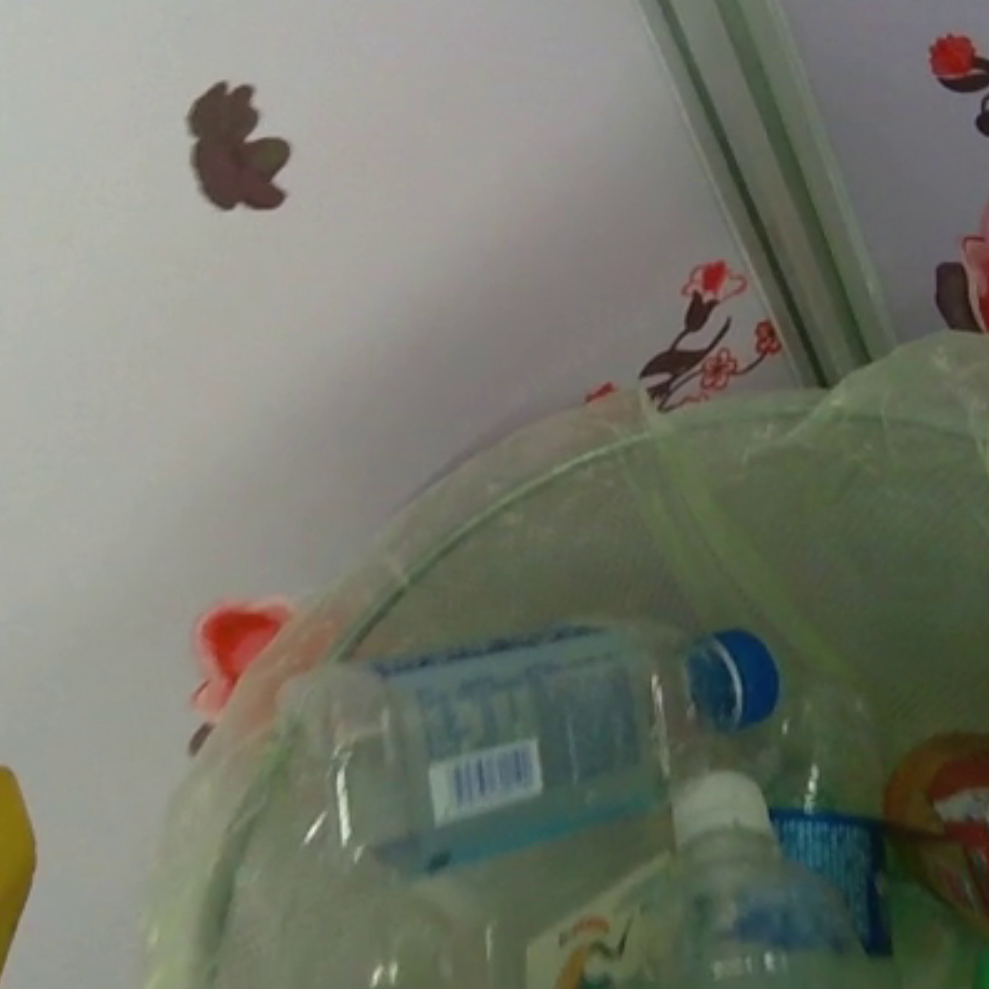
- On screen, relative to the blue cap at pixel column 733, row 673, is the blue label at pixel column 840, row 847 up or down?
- down
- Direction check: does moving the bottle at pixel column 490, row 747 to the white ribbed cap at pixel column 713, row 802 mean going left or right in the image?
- right
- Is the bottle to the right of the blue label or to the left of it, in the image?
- left
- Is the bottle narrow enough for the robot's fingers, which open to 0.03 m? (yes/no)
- no
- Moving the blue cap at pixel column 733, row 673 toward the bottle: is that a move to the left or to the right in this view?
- left
